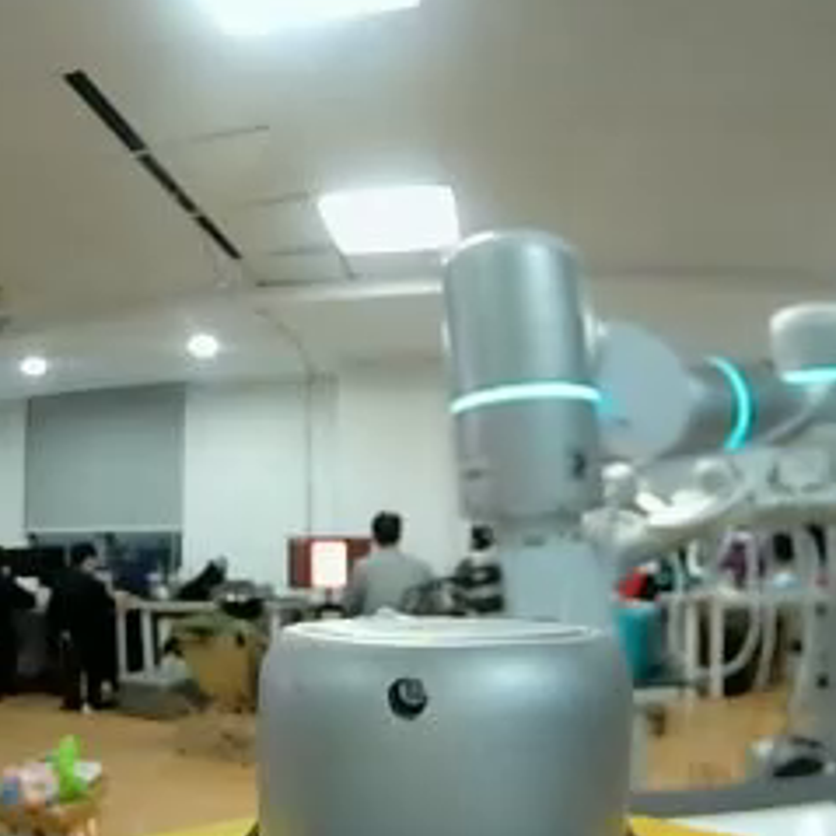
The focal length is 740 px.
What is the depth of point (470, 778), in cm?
7.4
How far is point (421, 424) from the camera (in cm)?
523.0
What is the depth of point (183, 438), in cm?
530.1
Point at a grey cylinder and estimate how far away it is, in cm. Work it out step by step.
Position in the image: (519, 334)
Edge pixels: (453, 385), (592, 372)
Apparent span = sqrt((592 - 453)**2 + (385 - 372)**2) = 140 px
Physical span ~ 9.0 cm
Depth = focal length * physical span / apparent span = 740 * 9.0 / 140 = 47.6 cm
